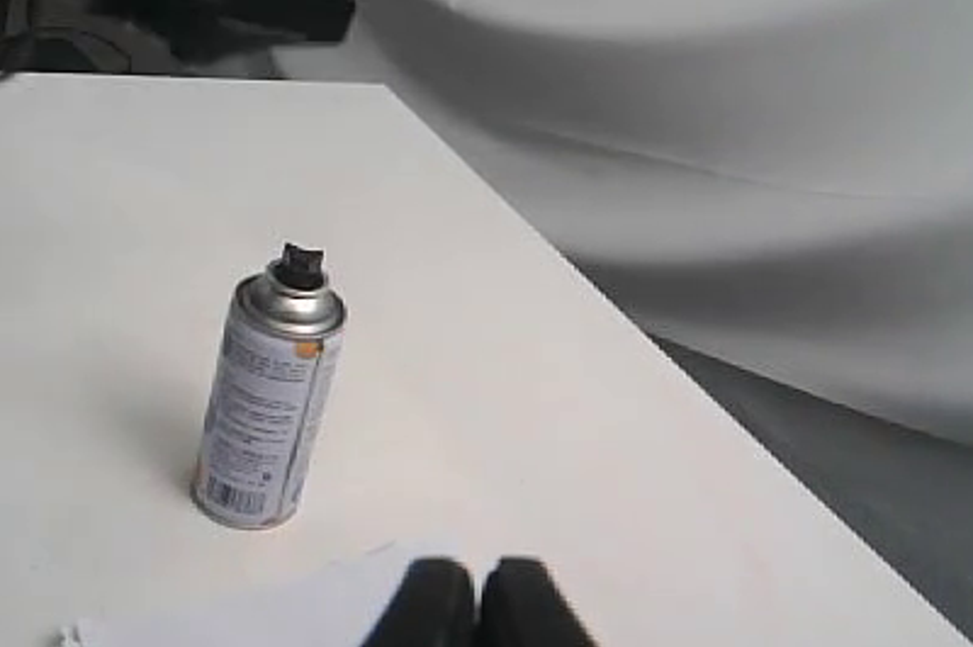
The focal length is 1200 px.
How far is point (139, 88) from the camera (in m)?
1.028
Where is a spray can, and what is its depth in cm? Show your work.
Pixel: (280, 346)
Edge pixels: (216, 376), (323, 399)
Apparent size = sqrt((323 - 216)^2 + (399 - 376)^2) = 109 px
Physical size: about 5.4 cm
Depth = focal length * physical size / apparent size = 1200 * 5.4 / 109 = 59.4 cm
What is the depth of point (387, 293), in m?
0.871
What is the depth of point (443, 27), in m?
1.420
